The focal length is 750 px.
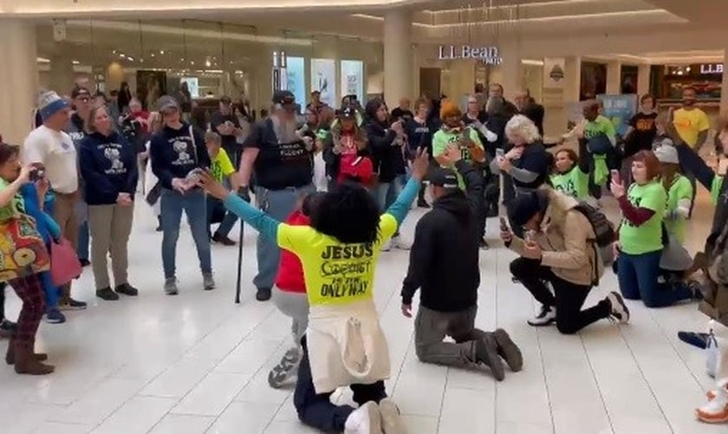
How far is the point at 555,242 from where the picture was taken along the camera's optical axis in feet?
16.0

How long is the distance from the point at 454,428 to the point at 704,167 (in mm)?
2086

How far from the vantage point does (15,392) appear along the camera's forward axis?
4.04m

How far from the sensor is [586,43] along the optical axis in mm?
19172

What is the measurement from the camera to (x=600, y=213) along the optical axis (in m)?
5.09

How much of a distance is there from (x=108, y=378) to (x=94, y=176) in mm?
1863

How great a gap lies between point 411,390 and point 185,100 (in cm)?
1487

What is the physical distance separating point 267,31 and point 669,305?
15.3m

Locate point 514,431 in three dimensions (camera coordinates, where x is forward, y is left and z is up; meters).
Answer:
(3.54, -0.71, -1.01)

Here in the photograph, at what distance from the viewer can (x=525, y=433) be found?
3529 mm

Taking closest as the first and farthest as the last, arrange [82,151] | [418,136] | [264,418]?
1. [264,418]
2. [82,151]
3. [418,136]

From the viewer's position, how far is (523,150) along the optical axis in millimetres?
6289

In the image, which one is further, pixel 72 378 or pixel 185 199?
pixel 185 199

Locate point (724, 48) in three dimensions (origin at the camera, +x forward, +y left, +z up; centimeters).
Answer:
(1806, -864, 405)

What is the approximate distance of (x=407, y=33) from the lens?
1412 centimetres

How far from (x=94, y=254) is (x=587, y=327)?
3654 mm

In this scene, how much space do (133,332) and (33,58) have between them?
12601mm

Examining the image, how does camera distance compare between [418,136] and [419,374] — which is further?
[418,136]

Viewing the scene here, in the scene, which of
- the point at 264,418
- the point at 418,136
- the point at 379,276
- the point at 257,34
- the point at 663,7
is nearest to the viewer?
the point at 264,418

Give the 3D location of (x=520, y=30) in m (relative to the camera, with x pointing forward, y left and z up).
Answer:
(18.45, -3.84, 4.56)

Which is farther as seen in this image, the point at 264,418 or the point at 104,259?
the point at 104,259

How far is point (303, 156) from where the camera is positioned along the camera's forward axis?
225 inches

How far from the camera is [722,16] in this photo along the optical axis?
44.7 feet
